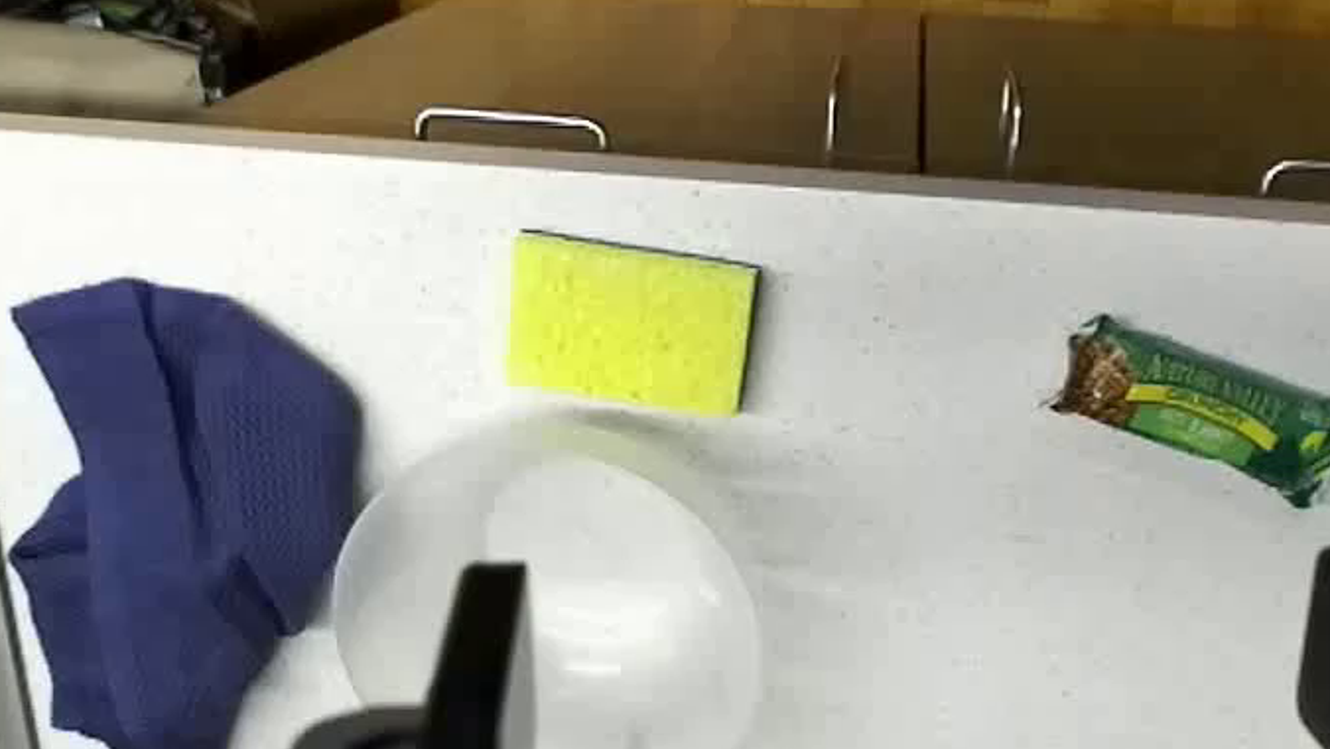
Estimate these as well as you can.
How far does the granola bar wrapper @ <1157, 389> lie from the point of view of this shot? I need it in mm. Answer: 645
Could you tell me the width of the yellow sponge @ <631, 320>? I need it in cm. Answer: 7.2
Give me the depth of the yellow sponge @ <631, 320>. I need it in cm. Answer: 66.0
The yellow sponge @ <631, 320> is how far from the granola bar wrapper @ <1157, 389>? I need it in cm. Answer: 23.8
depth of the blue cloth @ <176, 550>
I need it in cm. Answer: 70.9
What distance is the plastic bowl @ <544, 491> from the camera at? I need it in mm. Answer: 716
